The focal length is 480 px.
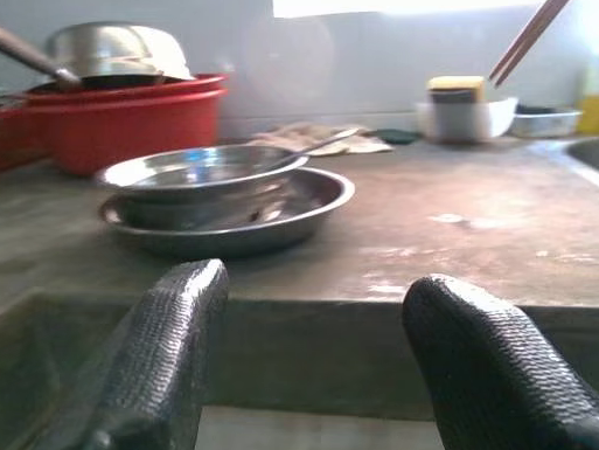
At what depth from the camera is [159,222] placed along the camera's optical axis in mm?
311

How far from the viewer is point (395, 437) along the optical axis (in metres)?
0.296

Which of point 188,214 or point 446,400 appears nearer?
point 446,400

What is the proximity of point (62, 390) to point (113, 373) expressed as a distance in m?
0.278

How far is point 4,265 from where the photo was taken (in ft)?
1.049

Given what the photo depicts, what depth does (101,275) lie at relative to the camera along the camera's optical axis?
0.974 ft

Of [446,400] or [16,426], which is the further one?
[16,426]

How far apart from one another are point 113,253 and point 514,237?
28.0 centimetres

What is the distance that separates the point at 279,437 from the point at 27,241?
245 mm

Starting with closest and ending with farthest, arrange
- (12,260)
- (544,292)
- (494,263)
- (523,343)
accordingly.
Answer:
1. (523,343)
2. (544,292)
3. (494,263)
4. (12,260)

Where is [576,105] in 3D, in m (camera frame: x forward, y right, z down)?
(0.711, 0.412, -0.177)

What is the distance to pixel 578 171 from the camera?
0.490m

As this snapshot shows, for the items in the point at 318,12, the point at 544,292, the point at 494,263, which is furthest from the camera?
the point at 318,12

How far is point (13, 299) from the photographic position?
26.9cm

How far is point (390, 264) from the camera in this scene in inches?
11.57

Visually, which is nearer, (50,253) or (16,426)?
(16,426)

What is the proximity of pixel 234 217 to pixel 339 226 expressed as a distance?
0.087 metres

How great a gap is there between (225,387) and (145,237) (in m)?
0.103

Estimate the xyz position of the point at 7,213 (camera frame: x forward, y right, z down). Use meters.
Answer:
(0.445, -0.281, -0.011)

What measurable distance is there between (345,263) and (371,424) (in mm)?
101

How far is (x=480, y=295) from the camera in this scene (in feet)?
0.286

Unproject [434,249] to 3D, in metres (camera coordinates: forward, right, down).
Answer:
(0.314, 0.089, 0.016)

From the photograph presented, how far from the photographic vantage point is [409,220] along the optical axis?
1.224ft
